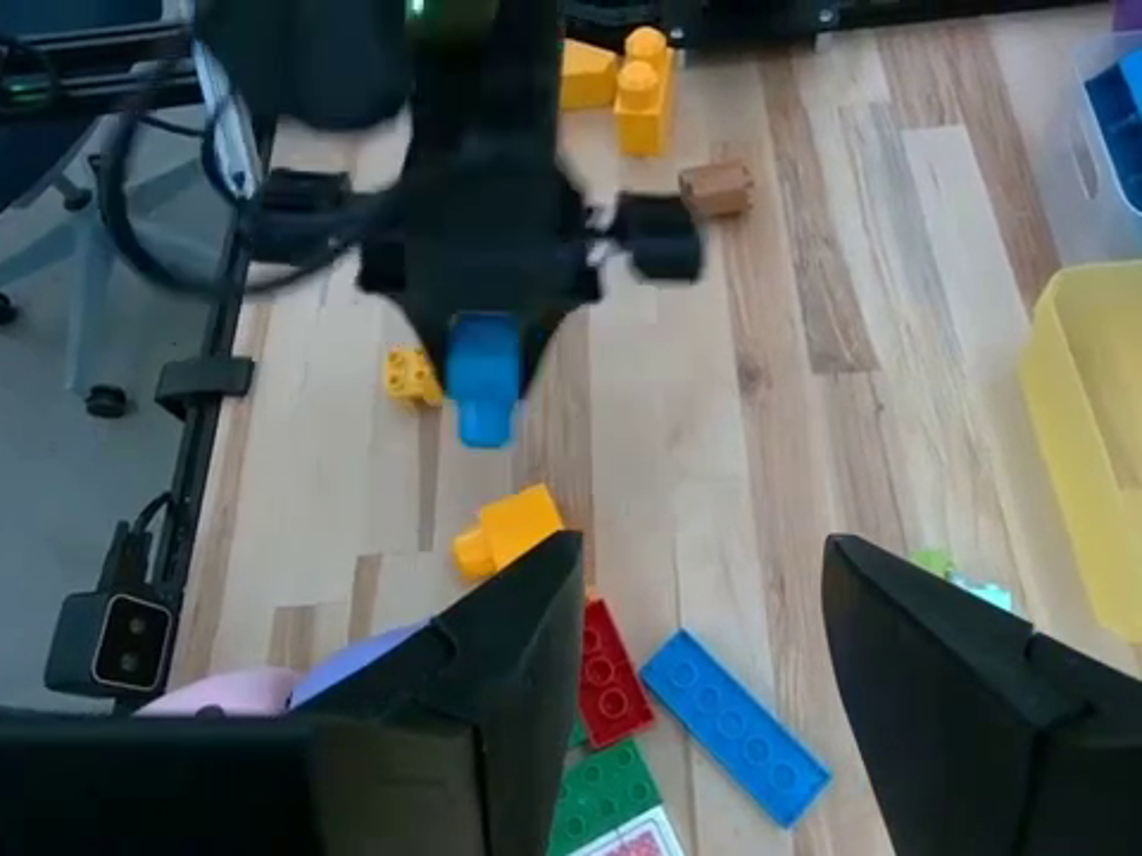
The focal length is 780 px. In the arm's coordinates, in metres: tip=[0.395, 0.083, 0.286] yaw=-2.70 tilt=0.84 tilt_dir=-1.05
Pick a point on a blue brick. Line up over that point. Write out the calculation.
Blue brick: at (753, 745)
Going straight down, the gripper lands at: (710, 750)
Error right in the image ~ 0.020 m
Error up in the image ~ 0.003 m
Image right, in the arm's axes = (cos(yaw), sin(yaw)) = (cos(-2.70), sin(-2.70)) = (-0.904, -0.427)
Image up, in the arm's axes = (-sin(yaw), cos(yaw)) = (0.427, -0.904)
Move = error right * image right + error up * image up = 0.020 * (-0.904, -0.427) + 0.003 * (0.427, -0.904) = (-0.017, -0.011) m
Target = tip + move = (0.395, 0.083) + (-0.017, -0.011) = (0.378, 0.072) m
Distance to move = sqrt((-0.017)**2 + (-0.011)**2) = 0.02025 m
Lined up to begin with (within 0.02 m)? 0.02025 >= 0.02, so no
